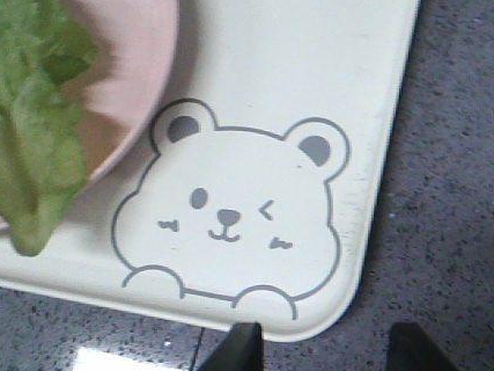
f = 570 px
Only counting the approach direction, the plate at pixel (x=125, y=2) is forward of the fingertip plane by 24 centimeters.
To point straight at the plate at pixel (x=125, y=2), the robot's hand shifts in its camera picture up.
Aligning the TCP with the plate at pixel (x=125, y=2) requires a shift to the left.
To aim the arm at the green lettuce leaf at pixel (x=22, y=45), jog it 15 centimeters to the left and 5 centimeters up.
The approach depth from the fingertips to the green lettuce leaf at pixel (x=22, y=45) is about 19 centimeters.
